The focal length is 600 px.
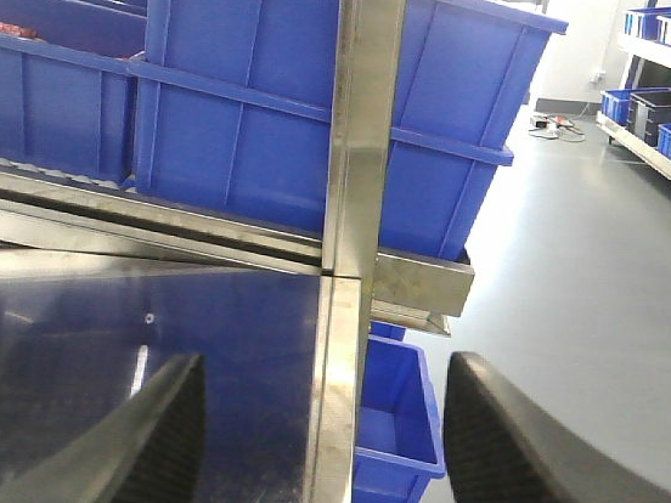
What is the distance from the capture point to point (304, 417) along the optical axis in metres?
0.504

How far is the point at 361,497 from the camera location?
1139mm

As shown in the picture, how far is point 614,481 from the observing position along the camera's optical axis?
3.01 inches

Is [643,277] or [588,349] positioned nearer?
[588,349]

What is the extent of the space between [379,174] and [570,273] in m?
2.434

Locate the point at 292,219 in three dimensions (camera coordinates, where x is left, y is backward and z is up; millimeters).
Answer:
(58, -806, 43)

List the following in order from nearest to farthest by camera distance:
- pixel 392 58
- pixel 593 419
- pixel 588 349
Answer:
1. pixel 392 58
2. pixel 593 419
3. pixel 588 349

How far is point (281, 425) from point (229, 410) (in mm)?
47

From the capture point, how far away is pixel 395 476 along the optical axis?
115.2cm

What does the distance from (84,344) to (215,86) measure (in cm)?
33.7

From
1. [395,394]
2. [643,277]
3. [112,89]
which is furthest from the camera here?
[643,277]

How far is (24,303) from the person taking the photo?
2.008 ft

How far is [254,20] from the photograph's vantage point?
696 mm

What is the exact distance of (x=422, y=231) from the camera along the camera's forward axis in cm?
81.4

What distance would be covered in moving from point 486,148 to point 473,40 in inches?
5.16

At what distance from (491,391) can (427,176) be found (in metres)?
0.693

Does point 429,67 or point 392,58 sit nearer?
point 392,58

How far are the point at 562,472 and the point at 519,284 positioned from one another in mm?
2780

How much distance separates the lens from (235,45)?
71.1cm

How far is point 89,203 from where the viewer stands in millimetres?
751

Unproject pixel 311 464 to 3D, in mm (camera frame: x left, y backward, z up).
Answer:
(18, -458, -162)

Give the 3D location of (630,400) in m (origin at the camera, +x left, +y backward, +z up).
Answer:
(-1.007, -2.096, -0.510)

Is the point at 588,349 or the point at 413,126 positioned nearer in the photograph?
the point at 413,126
